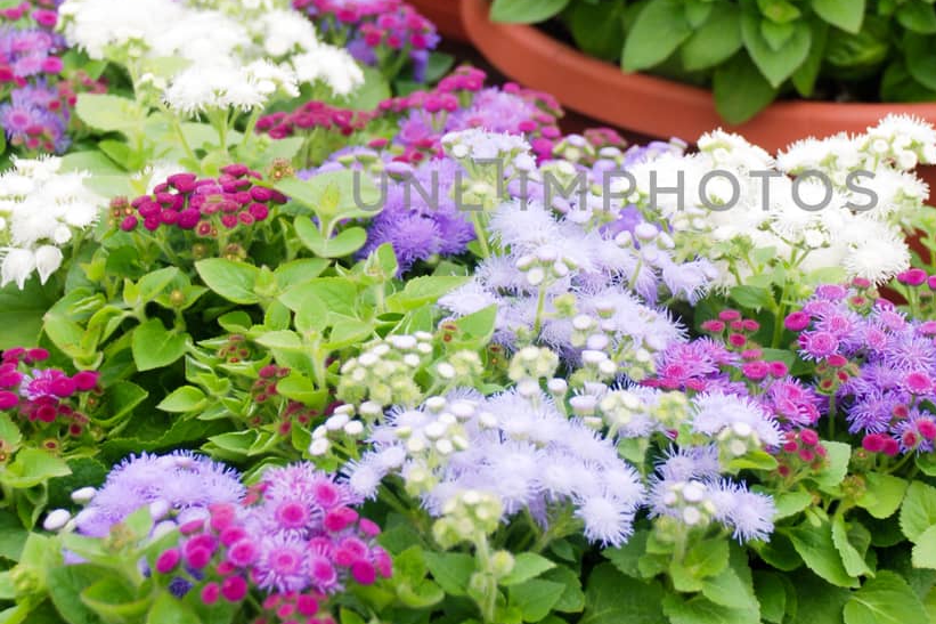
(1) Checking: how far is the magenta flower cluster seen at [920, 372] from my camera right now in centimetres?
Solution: 84.9 centimeters
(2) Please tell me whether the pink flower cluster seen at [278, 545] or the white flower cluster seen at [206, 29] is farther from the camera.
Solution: the white flower cluster
